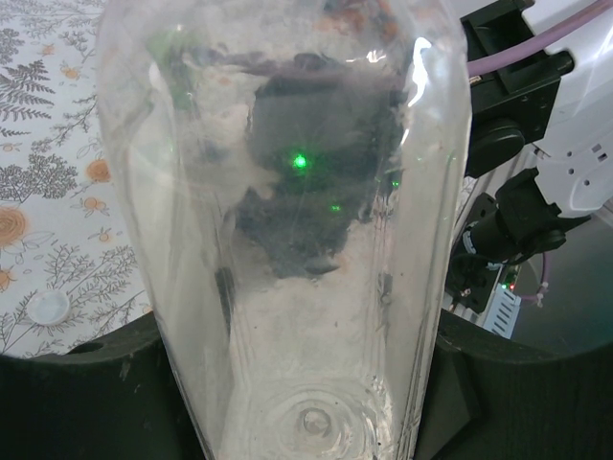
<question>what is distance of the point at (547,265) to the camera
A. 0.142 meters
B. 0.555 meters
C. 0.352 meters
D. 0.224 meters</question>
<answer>B. 0.555 meters</answer>
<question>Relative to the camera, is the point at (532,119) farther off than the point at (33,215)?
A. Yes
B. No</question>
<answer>B. No</answer>
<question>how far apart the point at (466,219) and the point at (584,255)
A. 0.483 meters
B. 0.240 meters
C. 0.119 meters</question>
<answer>B. 0.240 meters</answer>
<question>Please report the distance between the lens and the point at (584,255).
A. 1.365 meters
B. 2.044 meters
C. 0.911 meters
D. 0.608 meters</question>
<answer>D. 0.608 meters</answer>
